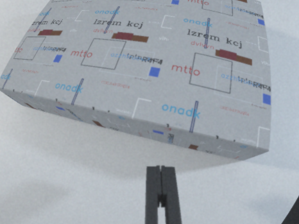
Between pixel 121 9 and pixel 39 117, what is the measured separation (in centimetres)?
13.2

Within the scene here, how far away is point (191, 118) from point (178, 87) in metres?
0.02

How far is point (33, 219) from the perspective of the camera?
0.457ft

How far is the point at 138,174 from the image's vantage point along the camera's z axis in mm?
151

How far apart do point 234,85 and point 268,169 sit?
8.4 centimetres

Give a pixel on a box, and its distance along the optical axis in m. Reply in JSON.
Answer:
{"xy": [150, 64], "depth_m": 0.133}

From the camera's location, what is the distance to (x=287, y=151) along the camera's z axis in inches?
5.80

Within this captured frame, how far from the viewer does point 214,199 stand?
0.457ft

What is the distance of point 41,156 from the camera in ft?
0.53

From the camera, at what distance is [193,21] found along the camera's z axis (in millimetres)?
146

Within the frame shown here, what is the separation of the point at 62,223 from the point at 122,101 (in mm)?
119

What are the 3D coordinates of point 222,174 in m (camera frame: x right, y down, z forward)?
(0.061, 0.050, 0.146)

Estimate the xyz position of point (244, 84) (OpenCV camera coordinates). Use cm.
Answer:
(6.5, -2.0, 12.3)

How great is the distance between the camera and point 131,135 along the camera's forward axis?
0.16m

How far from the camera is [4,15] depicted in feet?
0.86
